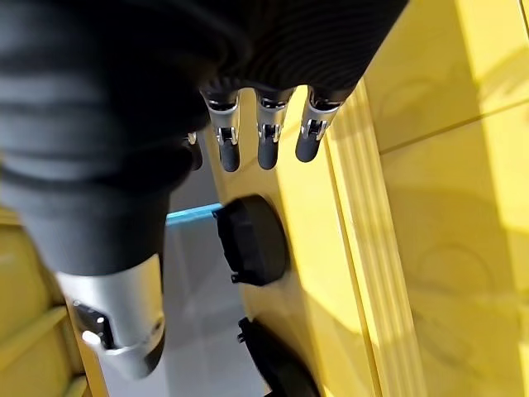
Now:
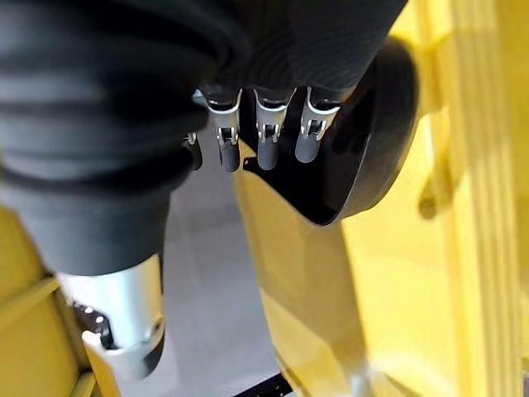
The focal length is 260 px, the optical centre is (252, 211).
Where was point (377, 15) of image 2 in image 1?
on the gripper
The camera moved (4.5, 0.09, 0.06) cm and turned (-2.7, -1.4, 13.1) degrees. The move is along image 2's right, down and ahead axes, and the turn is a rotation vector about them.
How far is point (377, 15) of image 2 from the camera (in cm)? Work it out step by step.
Same point in image 1: it moves with the camera, so can't triangulate
Depth ~ 6.1 cm
